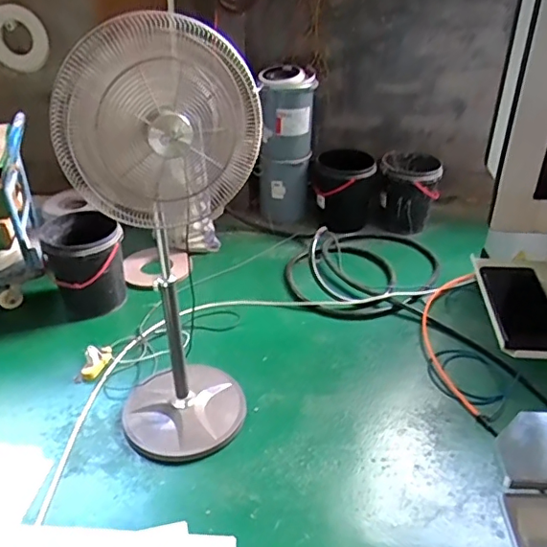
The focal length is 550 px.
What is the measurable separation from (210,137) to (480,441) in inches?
58.47

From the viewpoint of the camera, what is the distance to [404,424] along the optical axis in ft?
6.766

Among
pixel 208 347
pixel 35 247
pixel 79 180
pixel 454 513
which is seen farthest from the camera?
pixel 35 247

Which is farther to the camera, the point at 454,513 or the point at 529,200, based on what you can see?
the point at 454,513

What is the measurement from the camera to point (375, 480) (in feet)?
6.065

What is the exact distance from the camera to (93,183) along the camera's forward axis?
1.346m

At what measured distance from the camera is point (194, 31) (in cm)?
130.0

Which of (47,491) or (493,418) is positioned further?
(493,418)

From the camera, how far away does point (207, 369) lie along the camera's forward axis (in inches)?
87.48

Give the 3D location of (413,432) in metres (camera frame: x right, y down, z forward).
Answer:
(0.528, 0.601, 2.033)

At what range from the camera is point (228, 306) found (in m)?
2.726

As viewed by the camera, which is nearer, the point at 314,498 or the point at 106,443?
the point at 314,498

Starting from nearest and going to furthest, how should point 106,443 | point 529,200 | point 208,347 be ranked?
point 529,200
point 106,443
point 208,347

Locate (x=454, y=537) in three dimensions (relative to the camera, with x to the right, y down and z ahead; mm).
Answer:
(563, 822, 1662)

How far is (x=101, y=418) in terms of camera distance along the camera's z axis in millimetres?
2085

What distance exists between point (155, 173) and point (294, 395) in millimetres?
1159

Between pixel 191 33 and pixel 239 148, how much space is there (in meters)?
0.306

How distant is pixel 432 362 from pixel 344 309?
1.736ft

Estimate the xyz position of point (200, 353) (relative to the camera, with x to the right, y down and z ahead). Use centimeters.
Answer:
(-29.6, 32.4, 222.1)

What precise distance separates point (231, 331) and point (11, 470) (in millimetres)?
1015

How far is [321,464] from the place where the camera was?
1.892m

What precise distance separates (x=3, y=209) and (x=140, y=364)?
928 mm

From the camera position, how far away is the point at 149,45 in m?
1.307
